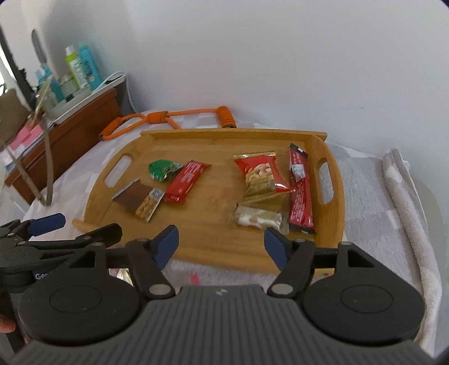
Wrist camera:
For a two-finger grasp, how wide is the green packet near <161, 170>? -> roughly 45 millimeters
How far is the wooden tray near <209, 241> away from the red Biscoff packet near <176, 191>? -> roughly 84 millimeters
